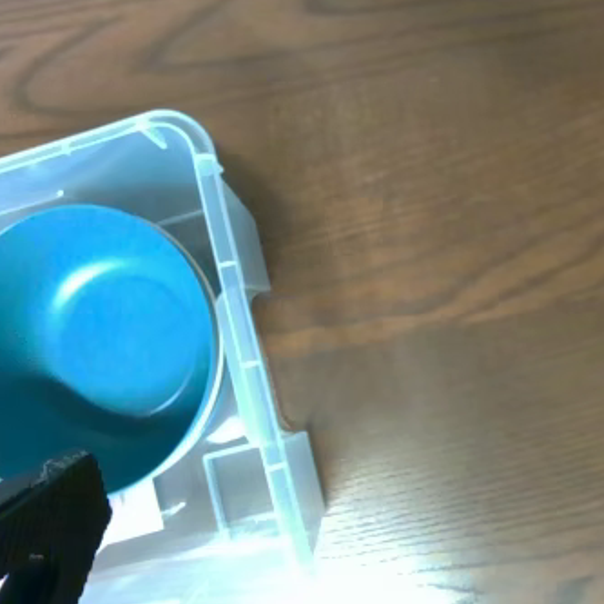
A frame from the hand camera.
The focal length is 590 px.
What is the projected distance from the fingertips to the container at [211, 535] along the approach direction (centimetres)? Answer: approximately 23.1cm
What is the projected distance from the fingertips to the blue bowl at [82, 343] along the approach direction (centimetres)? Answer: approximately 27.1cm
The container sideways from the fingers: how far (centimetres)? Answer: 11.8cm to the left
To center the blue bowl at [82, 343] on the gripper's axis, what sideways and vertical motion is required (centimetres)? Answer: 20.1cm to the left / 12.6cm down
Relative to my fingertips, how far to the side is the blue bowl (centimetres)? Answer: 20.1cm to the left
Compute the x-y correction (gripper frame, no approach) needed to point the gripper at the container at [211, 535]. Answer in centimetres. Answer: 11.8cm to the left / 25.8cm down
